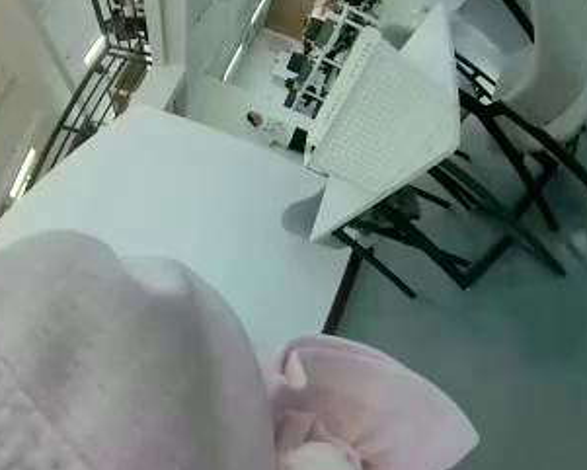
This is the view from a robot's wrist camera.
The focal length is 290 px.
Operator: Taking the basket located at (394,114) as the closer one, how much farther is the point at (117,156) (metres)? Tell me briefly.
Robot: 1.20 m behind.
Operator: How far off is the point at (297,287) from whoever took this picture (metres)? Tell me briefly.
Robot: 2.06 m or so.
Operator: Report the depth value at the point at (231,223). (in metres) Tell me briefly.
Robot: I'd estimate 2.00 m.
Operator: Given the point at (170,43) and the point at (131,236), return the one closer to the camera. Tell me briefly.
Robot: The point at (131,236).
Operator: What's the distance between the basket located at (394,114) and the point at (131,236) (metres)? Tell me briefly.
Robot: About 1.64 m apart.
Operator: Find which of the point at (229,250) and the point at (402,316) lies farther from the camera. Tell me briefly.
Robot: The farther one is the point at (229,250).
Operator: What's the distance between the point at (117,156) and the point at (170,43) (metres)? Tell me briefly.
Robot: I get 2.57 m.
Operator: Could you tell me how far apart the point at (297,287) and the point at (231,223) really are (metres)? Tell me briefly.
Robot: It comes to 0.63 m.
